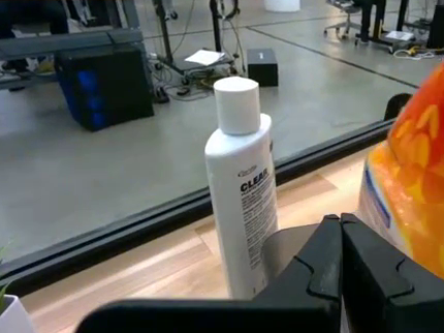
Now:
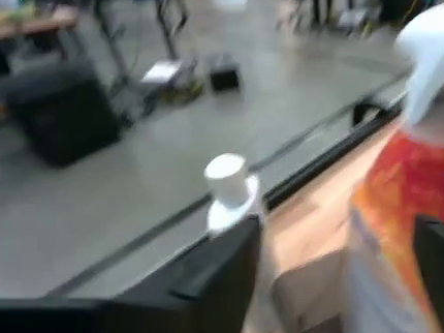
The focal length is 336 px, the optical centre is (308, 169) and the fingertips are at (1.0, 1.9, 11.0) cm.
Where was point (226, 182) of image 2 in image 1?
[234, 103]
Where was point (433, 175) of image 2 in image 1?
out of view
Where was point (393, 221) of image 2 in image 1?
[416, 184]
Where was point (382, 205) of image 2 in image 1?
[404, 163]
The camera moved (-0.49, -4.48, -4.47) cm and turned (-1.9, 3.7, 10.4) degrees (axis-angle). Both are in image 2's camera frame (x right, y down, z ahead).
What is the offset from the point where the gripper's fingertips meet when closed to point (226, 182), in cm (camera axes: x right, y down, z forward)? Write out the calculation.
In image 1: (234, 103)
Lens distortion: small
With the camera's turn undone = (234, 103) rotated by (1.9, -3.7, -10.4) degrees = (198, 107)
Disparity in y = 107 − 182 = -75 px
Pixels from centre = 107 − 169 = -62 px
Depth = (focal length × move down − pixels from centre × move ahead) ÷ disparity = (336 × (-4.48) − (-62) × (-4.47)) ÷ (-75) = (-1505.28 − 277.14) ÷ (-75) = -1782.42 ÷ (-75) = 23.8 cm
Right of the camera = (x − centre x) × depth ÷ focal length = (226 − 308) × 23.8 ÷ 336 = -5.8 cm
Down from the camera = (y − centre y) × depth ÷ focal length = (182 − 169) × 23.8 ÷ 336 = 0.9 cm
From the fingertips = (right, down, depth) − fingertips = (-5.8, 0.9, 23.8) − (1.0, 1.9, 11.0) = (-6.8, -1.0, 12.8) cm
Between the fingers? no
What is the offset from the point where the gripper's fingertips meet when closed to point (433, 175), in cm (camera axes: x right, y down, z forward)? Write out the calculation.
In image 1: out of view, so can't triangulate
Depth by eye ≈ 19.7 cm
Right of the camera = (x − centre x) × depth ÷ focal length = (433 − 308) × 19.7 ÷ 336 = 7.3 cm
Down from the camera = (y − centre y) × depth ÷ focal length = (175 − 169) × 19.7 ÷ 336 = 0.4 cm
From the fingertips = (right, down, depth) − fingertips = (7.3, 0.4, 19.7) − (1.0, 1.9, 11.0) = (6.3, -1.5, 8.7) cm
Between the fingers? no
